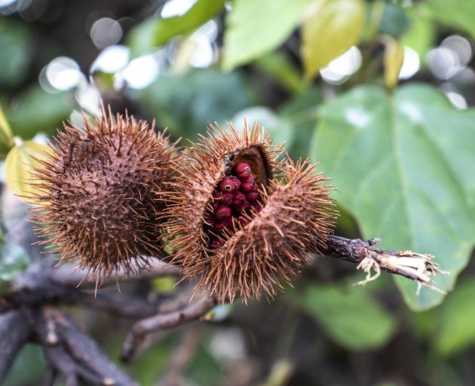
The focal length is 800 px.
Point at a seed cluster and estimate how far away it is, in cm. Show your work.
Pixel: (231, 203)
Edges: (210, 247), (249, 166)
Size in pixels = √((249 - 210)² + (247 - 166)²) = 90 px
Physical size ≈ 2.5 cm
Distance = focal length · physical size / size in pixels = 800 · 2.5 / 90 = 22.2 cm
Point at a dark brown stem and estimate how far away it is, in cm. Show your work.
Pixel: (383, 260)
Edges: (327, 245), (443, 272)
Size in pixels = √((443 - 327)² + (272 - 245)²) = 119 px
Physical size ≈ 2.9 cm
Distance = focal length · physical size / size in pixels = 800 · 2.9 / 119 = 19.5 cm
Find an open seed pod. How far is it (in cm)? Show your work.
Pixel: (246, 214)
Edges: (231, 124), (255, 297)
Size in pixels = √((255 - 231)² + (297 - 124)²) = 175 px
Physical size ≈ 4.7 cm
Distance = focal length · physical size / size in pixels = 800 · 4.7 / 175 = 21.5 cm
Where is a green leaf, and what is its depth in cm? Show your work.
Pixel: (348, 314)
Edges: (292, 294), (390, 336)
Size in pixels = √((390 - 292)² + (336 - 294)²) = 107 px
Physical size ≈ 5.5 cm
Distance = focal length · physical size / size in pixels = 800 · 5.5 / 107 = 41.1 cm
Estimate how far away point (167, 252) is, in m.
0.23
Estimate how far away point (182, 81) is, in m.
0.40
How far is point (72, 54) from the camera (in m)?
0.48
